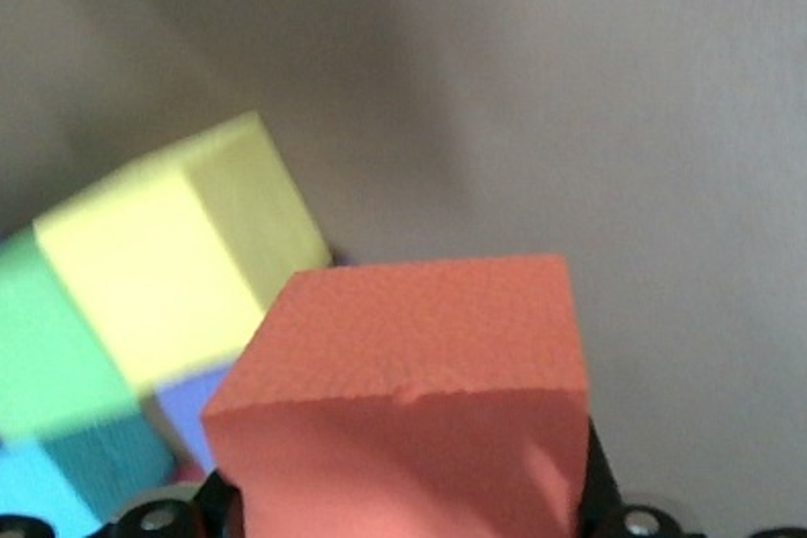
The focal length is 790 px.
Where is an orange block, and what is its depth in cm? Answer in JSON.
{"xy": [397, 420], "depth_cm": 11.8}
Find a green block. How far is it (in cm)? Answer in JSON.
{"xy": [7, 328], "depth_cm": 25.9}
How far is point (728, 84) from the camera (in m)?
0.262
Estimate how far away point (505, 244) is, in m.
0.292
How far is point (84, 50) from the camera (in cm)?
28.8
